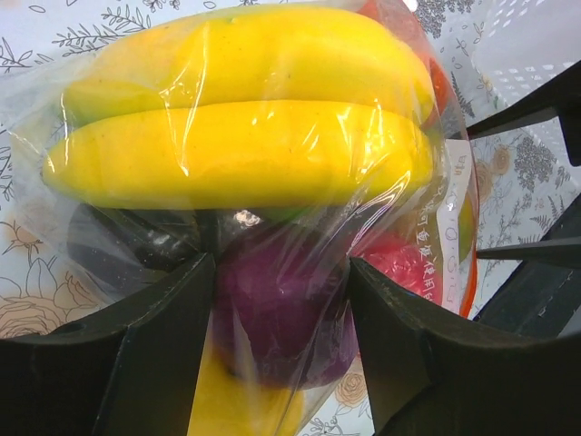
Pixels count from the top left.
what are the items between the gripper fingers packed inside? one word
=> bag
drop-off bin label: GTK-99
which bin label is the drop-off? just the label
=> GTK-99
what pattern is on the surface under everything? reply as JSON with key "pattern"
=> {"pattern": "floral"}
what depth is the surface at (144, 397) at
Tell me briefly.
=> The surface at (144, 397) is at a depth of 0.080m.
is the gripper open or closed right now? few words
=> open, around a purple item
